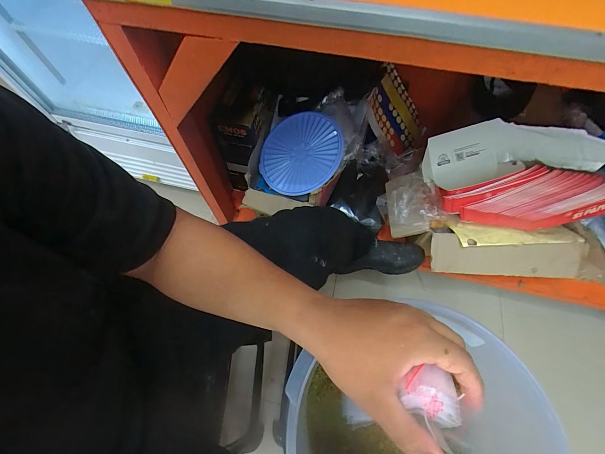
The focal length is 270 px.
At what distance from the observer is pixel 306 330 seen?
0.767 ft

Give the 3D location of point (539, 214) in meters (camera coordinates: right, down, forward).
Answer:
(0.591, -0.032, 0.684)

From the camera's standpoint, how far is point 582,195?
662 mm

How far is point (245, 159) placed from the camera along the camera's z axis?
834 millimetres

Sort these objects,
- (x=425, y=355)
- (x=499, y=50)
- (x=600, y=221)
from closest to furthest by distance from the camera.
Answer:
(x=425, y=355), (x=499, y=50), (x=600, y=221)

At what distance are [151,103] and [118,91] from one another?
2.050 ft

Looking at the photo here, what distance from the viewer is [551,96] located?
0.846m

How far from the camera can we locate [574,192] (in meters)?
0.663

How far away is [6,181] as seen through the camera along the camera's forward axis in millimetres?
202

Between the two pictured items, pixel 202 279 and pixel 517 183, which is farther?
pixel 517 183

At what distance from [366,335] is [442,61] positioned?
0.307 m

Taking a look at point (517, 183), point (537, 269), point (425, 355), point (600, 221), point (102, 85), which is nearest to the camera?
point (425, 355)

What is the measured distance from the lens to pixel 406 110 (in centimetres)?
104.2

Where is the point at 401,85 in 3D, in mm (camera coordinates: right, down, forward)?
(374, -539, 1042)

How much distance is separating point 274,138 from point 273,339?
0.684 m

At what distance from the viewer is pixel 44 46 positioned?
0.873 meters

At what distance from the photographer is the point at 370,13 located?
28.8 cm

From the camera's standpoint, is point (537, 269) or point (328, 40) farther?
point (537, 269)

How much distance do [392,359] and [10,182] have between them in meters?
0.314

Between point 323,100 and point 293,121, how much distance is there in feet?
0.415

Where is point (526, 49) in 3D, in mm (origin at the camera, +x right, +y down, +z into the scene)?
(233, -185, 286)

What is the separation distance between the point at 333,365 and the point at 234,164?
77.0 cm

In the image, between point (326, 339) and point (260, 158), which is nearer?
point (326, 339)
